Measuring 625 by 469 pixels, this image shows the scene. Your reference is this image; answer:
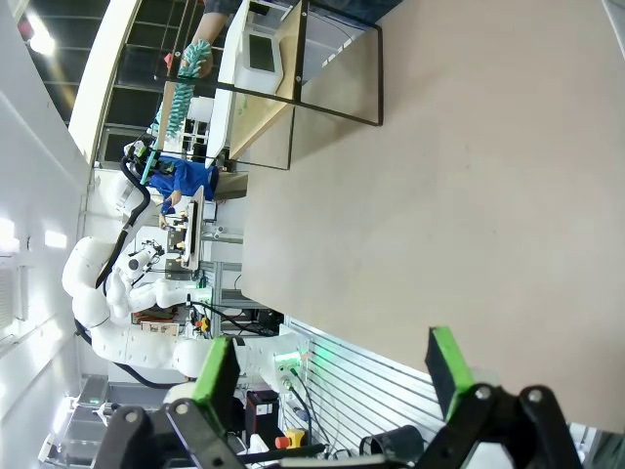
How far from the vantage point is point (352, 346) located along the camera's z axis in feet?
2.741

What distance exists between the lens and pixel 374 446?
567 mm

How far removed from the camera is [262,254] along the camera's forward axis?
106.1 centimetres

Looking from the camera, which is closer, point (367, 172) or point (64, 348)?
point (367, 172)

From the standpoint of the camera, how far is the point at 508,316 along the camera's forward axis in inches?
12.74

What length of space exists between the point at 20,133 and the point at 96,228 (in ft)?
8.804

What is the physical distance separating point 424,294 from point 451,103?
255mm

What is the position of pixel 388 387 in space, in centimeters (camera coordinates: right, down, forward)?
(15.9, 30.9, 69.0)

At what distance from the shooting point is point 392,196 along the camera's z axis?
52.1 cm

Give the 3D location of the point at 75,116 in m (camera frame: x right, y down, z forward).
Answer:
(-3.379, -1.771, 3.980)

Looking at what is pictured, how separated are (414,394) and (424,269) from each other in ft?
1.027

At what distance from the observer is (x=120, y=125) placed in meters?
4.500

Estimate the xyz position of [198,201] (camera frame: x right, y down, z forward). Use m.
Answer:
(-0.798, -0.275, 2.356)

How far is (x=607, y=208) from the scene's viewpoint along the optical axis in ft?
0.755

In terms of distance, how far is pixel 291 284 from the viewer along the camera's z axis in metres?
0.840

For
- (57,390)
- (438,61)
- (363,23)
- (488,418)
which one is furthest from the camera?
(57,390)

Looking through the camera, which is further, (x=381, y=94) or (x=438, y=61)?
(x=381, y=94)

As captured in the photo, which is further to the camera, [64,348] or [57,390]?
[64,348]

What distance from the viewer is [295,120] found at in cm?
89.6

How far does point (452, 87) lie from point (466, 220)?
0.590ft

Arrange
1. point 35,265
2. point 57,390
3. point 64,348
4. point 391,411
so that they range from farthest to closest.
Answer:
1. point 64,348
2. point 57,390
3. point 35,265
4. point 391,411

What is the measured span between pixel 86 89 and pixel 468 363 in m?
5.481

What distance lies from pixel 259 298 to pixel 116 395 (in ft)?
17.192
